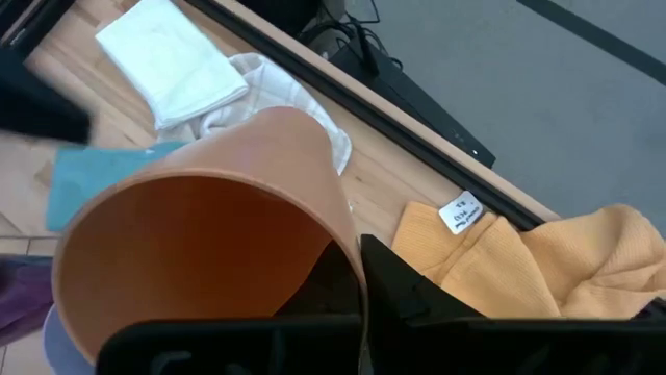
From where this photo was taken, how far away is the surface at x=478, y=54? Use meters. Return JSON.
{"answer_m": 1.344}
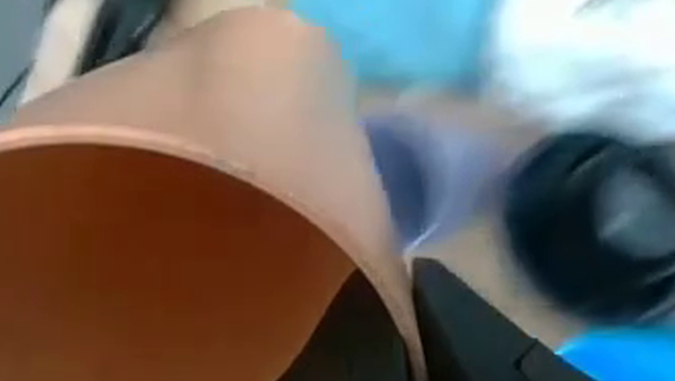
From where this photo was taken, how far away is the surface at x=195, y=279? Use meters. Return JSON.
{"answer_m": 0.167}
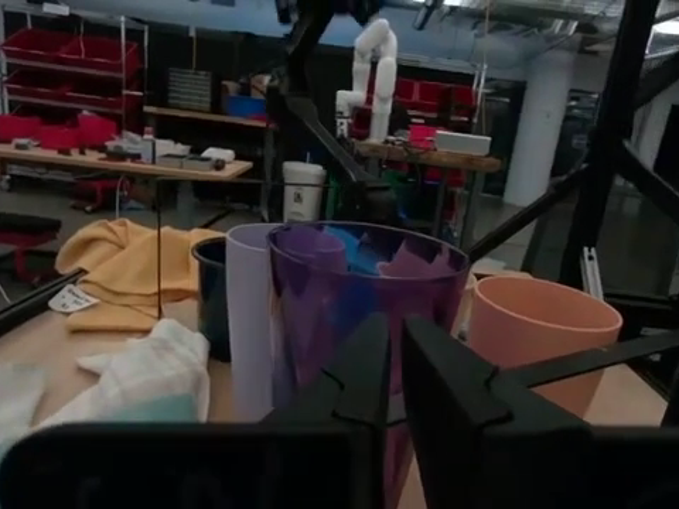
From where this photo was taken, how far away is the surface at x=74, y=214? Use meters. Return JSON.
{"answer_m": 4.002}
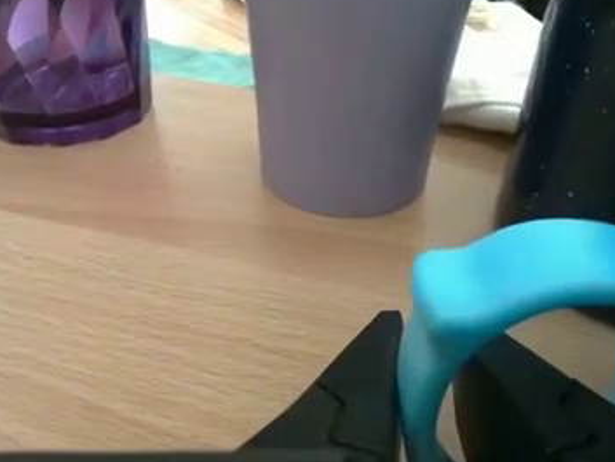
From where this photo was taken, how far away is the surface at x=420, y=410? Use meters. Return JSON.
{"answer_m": 0.079}
